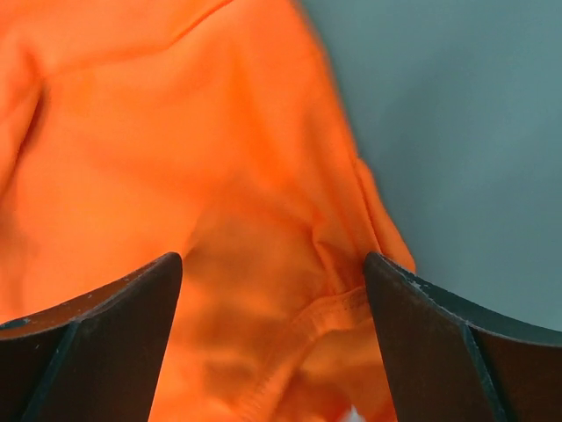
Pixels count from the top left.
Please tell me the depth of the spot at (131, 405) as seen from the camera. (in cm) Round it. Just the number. 10
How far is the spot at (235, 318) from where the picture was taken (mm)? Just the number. 150
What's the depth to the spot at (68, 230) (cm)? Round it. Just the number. 16
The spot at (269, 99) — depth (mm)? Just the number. 134
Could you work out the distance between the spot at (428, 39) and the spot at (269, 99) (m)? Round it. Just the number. 0.07
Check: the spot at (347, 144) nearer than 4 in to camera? nope
